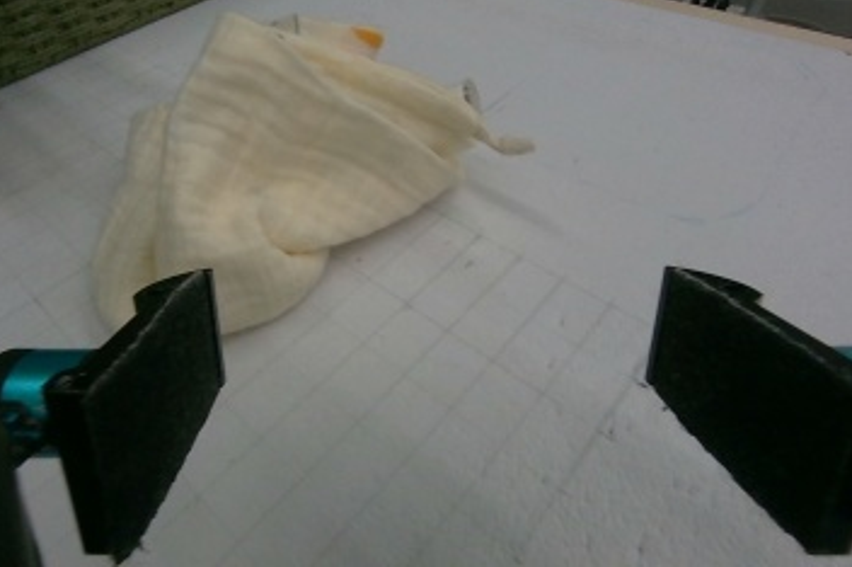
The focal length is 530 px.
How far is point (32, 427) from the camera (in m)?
0.070
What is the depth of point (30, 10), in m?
0.328
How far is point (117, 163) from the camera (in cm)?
27.3
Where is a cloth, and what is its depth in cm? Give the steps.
Position in the image: (281, 190)
Opposite edges: (95, 269), (400, 68)
Apparent size = √((400 - 95)² + (269 - 68)²) = 365 px
Actual size ≈ 14.4 cm
Depth = focal length · actual size / apparent size = 530 · 14.4 / 365 = 20.9 cm
